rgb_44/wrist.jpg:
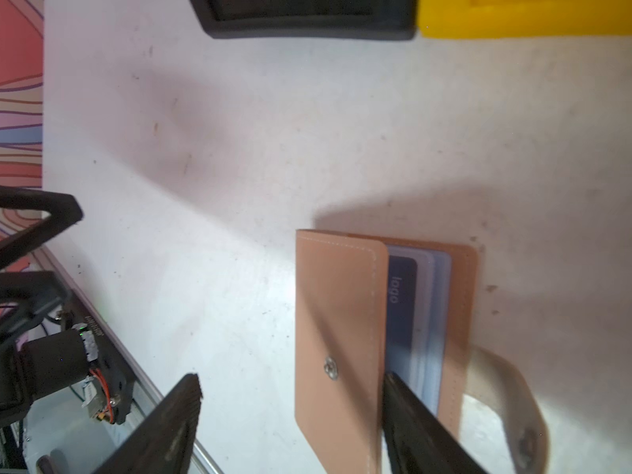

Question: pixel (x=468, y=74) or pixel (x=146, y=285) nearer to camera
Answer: pixel (x=468, y=74)

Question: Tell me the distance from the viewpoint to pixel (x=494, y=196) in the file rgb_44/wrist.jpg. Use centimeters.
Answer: 12 cm

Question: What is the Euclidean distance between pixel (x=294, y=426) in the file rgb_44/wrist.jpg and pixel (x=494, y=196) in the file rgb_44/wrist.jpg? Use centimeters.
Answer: 17 cm

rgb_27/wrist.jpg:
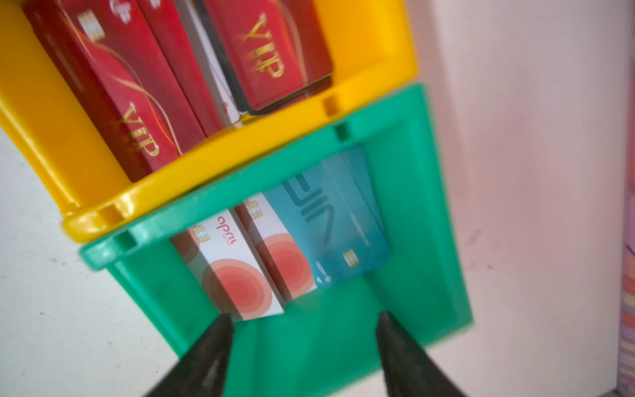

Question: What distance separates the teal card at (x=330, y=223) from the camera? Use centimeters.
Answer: 15 cm

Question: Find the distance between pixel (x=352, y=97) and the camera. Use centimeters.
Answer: 8 cm

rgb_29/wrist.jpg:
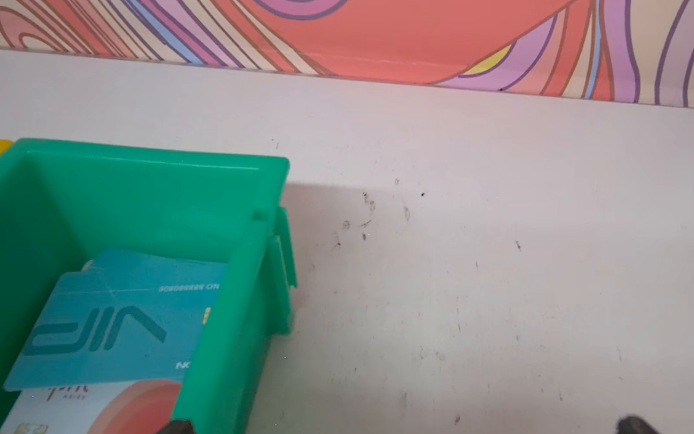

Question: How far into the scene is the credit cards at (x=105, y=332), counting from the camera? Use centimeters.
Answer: 21 cm

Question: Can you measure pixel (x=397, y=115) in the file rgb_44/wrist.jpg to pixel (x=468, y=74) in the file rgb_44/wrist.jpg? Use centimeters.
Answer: 3 cm

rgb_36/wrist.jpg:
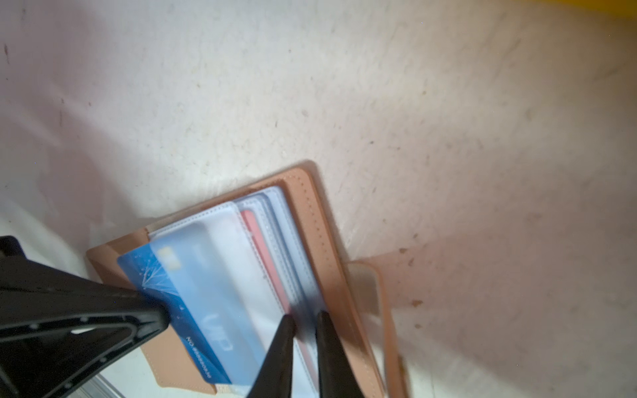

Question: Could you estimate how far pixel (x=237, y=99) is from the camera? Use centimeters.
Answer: 9 cm

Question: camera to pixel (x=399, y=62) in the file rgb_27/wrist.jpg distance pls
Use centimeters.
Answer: 8 cm

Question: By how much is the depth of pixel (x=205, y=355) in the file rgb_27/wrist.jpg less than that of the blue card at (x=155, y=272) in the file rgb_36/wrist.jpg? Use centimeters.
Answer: 4 cm

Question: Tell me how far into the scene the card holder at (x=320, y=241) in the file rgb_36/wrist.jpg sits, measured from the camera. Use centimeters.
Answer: 9 cm

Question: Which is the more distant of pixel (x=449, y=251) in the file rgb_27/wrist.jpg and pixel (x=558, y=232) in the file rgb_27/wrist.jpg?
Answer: pixel (x=558, y=232) in the file rgb_27/wrist.jpg

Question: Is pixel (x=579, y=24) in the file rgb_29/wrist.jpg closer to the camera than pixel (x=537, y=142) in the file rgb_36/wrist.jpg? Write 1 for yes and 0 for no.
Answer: 0

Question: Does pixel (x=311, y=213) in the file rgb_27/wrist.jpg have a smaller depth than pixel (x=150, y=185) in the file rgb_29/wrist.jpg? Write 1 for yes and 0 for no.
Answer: 1

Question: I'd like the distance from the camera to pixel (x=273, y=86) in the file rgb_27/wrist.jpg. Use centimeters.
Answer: 13 cm

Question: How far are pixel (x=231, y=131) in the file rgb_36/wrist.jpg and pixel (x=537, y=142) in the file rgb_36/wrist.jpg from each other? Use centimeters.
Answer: 10 cm

